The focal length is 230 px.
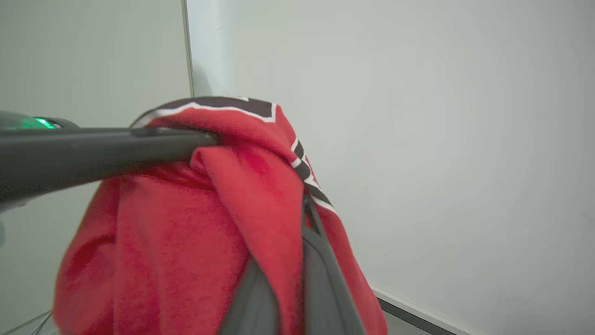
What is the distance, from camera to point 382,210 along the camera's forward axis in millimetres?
569

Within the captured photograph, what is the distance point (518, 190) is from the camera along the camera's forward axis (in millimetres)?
408

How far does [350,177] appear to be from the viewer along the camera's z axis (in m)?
0.587

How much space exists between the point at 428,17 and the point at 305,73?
0.296m

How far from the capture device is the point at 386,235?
0.580 m

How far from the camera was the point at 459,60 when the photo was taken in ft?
1.341

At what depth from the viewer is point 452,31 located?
40.4 cm

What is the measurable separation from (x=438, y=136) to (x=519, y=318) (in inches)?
17.22

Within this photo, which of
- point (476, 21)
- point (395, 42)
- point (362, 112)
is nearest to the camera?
point (476, 21)

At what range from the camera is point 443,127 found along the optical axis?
451 millimetres

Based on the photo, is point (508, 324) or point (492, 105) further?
point (508, 324)

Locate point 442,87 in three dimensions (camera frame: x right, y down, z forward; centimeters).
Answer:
(28.6, -19.3, 43.4)

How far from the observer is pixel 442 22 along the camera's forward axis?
41.1 cm

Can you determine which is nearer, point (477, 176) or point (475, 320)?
point (477, 176)

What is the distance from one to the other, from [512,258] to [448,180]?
203mm

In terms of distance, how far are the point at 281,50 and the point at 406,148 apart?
0.420m

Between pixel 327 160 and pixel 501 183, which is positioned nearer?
pixel 501 183

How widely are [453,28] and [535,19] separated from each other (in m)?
0.128

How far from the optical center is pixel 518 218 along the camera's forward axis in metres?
0.416

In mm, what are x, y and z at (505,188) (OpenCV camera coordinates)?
(403, 7, 419)

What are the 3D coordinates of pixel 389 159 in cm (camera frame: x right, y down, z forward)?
(21.7, -5.9, 52.8)

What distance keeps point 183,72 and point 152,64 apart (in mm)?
70

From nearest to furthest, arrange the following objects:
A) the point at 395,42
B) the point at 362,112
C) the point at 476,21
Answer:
1. the point at 476,21
2. the point at 395,42
3. the point at 362,112
